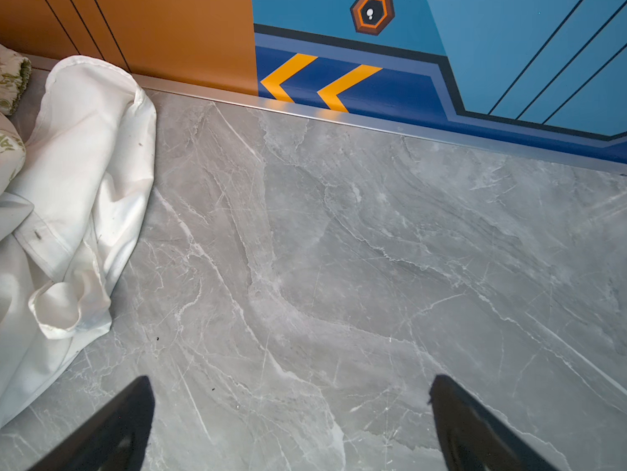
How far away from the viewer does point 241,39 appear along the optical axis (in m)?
0.349

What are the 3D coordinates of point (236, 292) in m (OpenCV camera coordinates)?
(-0.081, 0.055, 0.284)

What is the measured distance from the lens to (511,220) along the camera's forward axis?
0.355m

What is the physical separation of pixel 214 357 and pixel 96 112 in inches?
10.59

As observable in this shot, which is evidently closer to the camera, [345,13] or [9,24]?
[345,13]

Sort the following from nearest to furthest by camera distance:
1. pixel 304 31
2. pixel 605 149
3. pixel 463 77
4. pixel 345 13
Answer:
1. pixel 345 13
2. pixel 304 31
3. pixel 463 77
4. pixel 605 149

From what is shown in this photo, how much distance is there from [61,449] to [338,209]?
296 mm

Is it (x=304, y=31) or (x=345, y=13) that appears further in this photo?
(x=304, y=31)

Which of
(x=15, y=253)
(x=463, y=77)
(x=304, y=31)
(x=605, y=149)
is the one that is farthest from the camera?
(x=605, y=149)

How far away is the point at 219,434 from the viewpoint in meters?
0.239

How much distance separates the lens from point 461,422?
83 millimetres

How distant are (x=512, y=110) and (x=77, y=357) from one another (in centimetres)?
56.6

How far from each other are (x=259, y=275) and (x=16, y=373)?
0.677 feet

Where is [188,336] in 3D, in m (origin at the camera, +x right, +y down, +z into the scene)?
(-0.122, 0.091, 0.263)

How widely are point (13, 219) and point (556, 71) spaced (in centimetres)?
57.9

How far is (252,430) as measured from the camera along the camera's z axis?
24.3cm

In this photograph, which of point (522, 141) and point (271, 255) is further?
point (522, 141)

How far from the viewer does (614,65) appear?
12.95 inches

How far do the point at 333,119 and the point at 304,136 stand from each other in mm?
54

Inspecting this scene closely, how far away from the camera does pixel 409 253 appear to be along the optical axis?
0.323 metres

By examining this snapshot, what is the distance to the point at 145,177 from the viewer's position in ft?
1.002

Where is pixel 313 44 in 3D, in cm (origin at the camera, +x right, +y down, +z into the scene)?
(-0.1, -22.2, 34.5)

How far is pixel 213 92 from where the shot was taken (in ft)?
1.286
